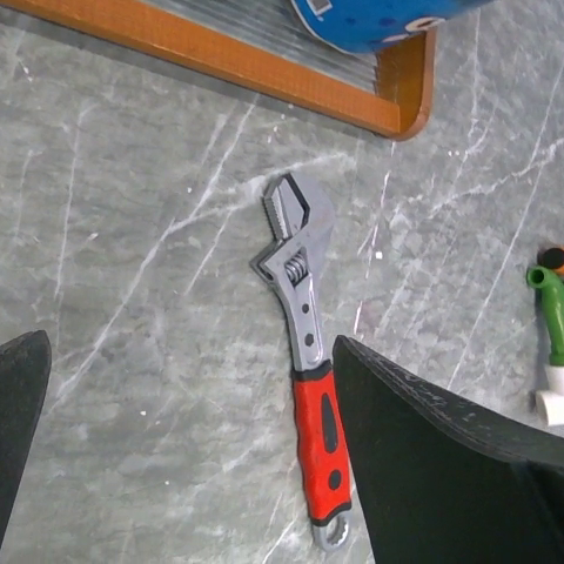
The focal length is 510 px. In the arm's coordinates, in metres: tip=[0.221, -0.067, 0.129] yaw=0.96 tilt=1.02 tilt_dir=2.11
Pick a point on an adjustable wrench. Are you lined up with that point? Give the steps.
Adjustable wrench: at (289, 263)
Where the gripper would land if lowered vertically: (61, 319)
Gap right in the image ≈ 0.135 m
Gap up in the image ≈ 0.032 m
Image right, in the arm's axes = (cos(yaw), sin(yaw)) = (cos(0.96), sin(0.96)) = (0.574, 0.819)
Image up, in the arm's axes = (-sin(yaw), cos(yaw)) = (-0.819, 0.574)
Move = gap right × image right + gap up × image up = 0.135 × (0.574, 0.819) + 0.032 × (-0.819, 0.574) = (0.051, 0.129) m
Goal = tip + move = (0.221, -0.067) + (0.051, 0.129) = (0.272, 0.062) m
Length of the move = √(0.051² + 0.129²) = 0.139 m
Lined up (within 0.02 m)? 0.139 ≥ 0.02, so no
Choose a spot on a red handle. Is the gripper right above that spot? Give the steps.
Red handle: at (323, 457)
Where the gripper would land if lowered vertically: (61, 319)
Gap right in the image ≈ 0.168 m
Gap up in the image ≈ -0.094 m
Image right, in the arm's axes = (cos(yaw), sin(yaw)) = (cos(0.96), sin(0.96)) = (0.574, 0.819)
Image up, in the arm's axes = (-sin(yaw), cos(yaw)) = (-0.819, 0.574)
Move = gap right × image right + gap up × image up = 0.168 × (0.574, 0.819) + (-0.094) × (-0.819, 0.574) = (0.173, 0.084) m
Goal = tip + move = (0.221, -0.067) + (0.173, 0.084) = (0.394, 0.017) m
Length of the move = √(0.173² + 0.084²) = 0.192 m
Lined up (within 0.02 m)? 0.192 ≥ 0.02, so no
